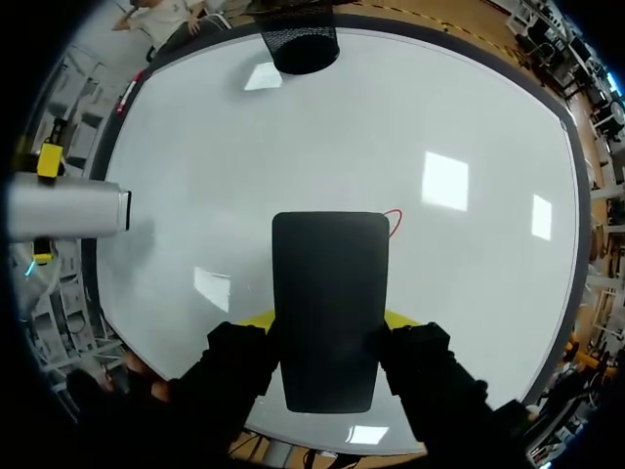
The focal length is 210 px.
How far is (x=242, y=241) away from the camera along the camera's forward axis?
7.32 inches

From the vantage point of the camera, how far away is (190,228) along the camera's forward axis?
195 millimetres

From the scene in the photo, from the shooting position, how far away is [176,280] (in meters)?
0.199

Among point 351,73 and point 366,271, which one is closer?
point 366,271

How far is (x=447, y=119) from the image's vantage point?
0.161 m

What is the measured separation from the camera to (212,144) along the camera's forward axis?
0.635ft

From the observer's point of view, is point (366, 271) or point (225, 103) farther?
point (225, 103)

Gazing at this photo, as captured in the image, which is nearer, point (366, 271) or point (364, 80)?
point (366, 271)

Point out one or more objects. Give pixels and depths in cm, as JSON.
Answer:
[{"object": "eraser", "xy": [329, 304], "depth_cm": 8.2}]

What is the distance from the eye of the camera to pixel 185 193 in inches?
7.77

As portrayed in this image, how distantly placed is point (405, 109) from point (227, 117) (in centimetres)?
19.7

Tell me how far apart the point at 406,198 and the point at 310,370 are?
0.150 meters

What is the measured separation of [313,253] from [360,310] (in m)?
0.031

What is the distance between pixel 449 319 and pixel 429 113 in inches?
8.09

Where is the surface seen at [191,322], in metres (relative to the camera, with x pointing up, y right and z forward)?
(-0.106, -0.161, 0.196)

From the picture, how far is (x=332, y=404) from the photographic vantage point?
0.268 ft

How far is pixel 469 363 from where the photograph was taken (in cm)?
15.2

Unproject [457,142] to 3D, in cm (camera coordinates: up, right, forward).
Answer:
(9.3, 13.4, 15.9)
